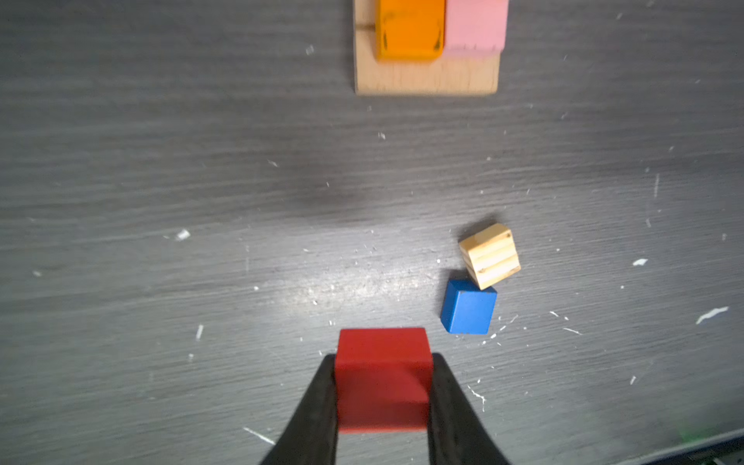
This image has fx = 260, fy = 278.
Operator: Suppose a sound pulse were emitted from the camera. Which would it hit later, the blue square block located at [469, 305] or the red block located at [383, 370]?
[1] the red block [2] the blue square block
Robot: [2] the blue square block
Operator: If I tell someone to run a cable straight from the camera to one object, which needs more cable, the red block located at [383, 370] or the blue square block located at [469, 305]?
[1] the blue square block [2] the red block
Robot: [1] the blue square block
